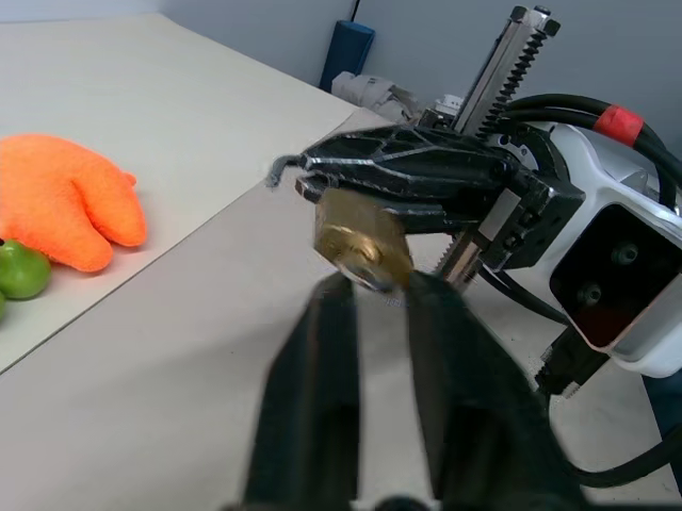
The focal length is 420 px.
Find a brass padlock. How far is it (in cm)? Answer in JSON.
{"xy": [360, 242], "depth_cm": 8.9}
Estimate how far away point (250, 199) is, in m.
0.374
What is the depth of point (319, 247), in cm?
9.3
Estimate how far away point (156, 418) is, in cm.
20.3
